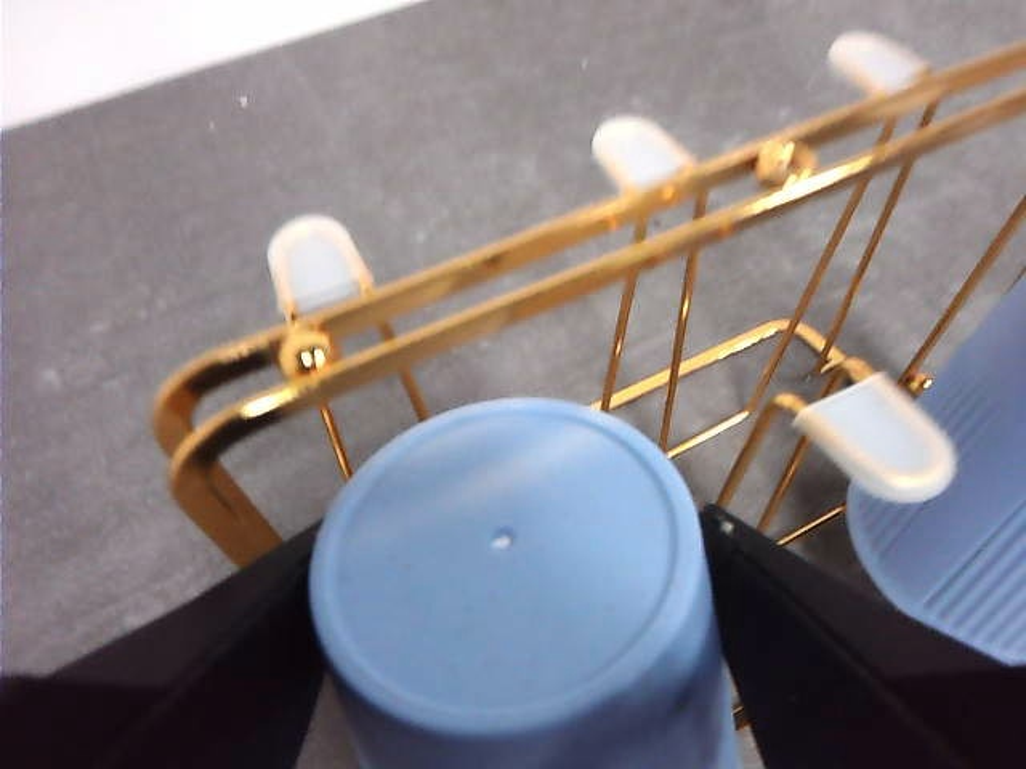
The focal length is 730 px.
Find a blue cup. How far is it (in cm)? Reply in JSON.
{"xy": [510, 596], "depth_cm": 9.3}
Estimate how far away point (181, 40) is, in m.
0.47
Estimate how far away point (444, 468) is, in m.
0.11
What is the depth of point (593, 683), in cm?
8.4
